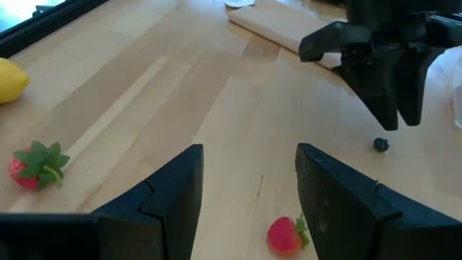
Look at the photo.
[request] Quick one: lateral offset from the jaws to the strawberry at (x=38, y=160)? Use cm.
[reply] left by 14.5 centimeters
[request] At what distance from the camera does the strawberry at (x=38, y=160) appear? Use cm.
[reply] 22.1 centimeters
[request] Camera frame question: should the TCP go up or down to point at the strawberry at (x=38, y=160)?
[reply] down
